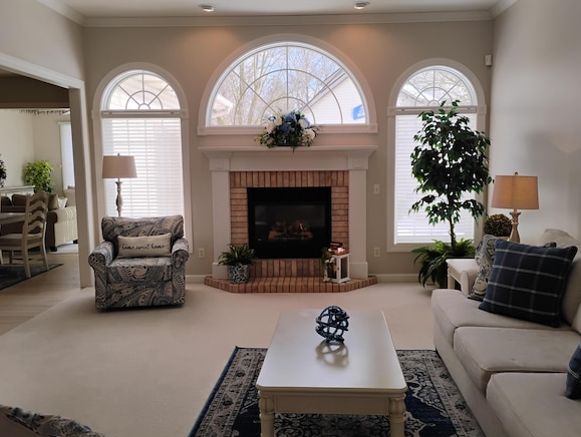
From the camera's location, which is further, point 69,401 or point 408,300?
point 408,300

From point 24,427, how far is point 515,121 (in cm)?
494

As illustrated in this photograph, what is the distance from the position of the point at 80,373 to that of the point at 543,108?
4179 millimetres

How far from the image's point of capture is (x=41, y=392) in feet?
10.5

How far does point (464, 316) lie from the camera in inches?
121

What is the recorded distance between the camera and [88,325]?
14.8 ft

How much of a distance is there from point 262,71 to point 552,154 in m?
3.27

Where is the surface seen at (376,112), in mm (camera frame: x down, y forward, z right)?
(-1206, 5702, 984)

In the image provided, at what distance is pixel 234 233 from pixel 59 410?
321 centimetres

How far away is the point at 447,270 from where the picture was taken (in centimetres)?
520

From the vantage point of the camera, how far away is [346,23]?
221 inches

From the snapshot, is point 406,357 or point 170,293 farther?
point 170,293

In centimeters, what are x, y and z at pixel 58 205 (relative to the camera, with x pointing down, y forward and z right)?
(-22, 891, -408)

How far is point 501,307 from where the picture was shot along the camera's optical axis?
3037 millimetres

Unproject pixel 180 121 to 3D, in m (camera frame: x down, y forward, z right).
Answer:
(-1.12, 5.84, -1.28)

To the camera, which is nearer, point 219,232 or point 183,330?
point 183,330

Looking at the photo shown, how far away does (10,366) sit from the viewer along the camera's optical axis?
12.0 ft

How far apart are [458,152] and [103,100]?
3990mm

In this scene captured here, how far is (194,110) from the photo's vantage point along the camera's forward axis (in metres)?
5.79

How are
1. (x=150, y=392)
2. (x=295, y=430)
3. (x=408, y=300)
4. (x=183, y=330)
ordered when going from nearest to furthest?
(x=295, y=430) < (x=150, y=392) < (x=183, y=330) < (x=408, y=300)

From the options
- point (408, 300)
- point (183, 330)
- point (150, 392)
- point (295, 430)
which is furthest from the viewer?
point (408, 300)

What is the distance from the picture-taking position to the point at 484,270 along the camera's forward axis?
3411mm

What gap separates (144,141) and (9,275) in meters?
2.65
